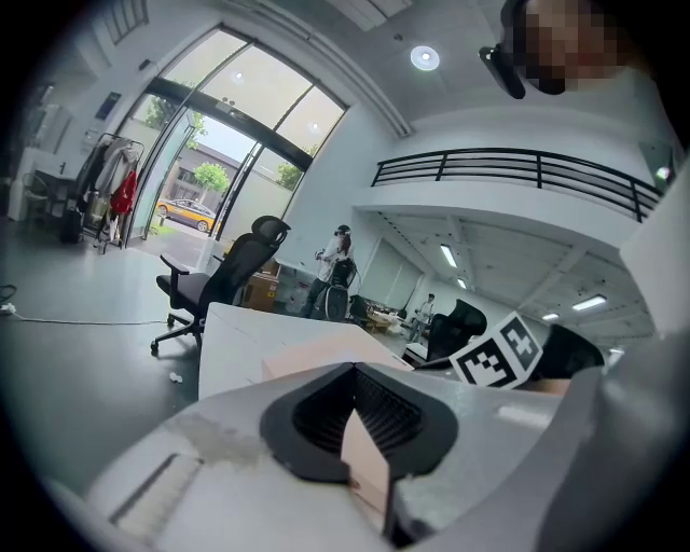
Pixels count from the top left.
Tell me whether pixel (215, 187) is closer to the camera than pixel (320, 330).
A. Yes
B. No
B
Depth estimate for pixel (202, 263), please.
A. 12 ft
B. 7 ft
B
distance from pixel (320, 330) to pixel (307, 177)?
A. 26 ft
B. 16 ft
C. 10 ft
C
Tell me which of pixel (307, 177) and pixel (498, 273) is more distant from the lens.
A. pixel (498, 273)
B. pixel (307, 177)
A
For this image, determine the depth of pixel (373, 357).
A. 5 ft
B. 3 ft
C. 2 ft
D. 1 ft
C
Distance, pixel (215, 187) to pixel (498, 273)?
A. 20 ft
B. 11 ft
A
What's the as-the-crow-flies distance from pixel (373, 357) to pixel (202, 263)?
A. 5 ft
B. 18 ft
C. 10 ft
C
